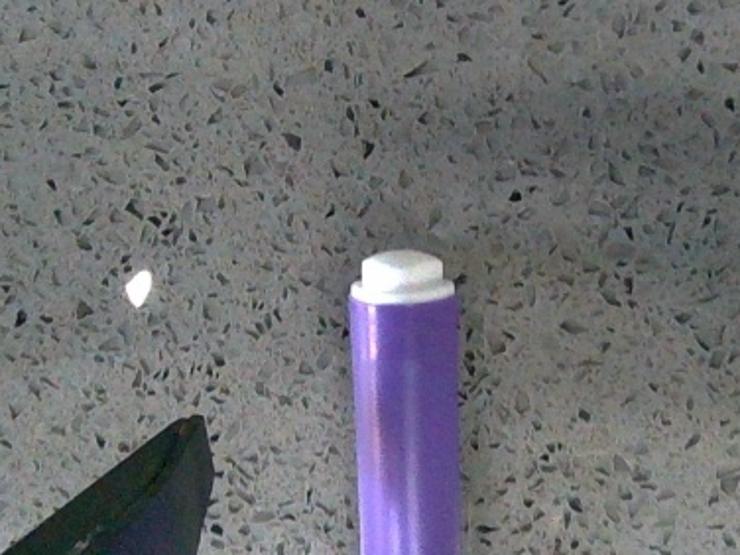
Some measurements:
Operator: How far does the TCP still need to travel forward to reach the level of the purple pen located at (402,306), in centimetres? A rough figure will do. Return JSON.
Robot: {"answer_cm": 2}
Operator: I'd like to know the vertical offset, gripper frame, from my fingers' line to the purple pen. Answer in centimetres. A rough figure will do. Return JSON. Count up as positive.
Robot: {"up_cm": 1}
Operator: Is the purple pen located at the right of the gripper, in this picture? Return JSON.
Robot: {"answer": false}
